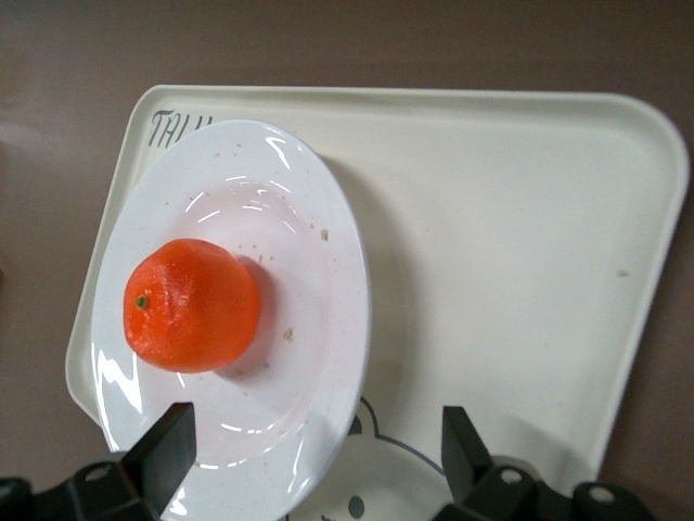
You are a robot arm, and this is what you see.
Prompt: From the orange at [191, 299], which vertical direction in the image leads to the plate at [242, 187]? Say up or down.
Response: up

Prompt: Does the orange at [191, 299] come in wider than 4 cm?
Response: yep

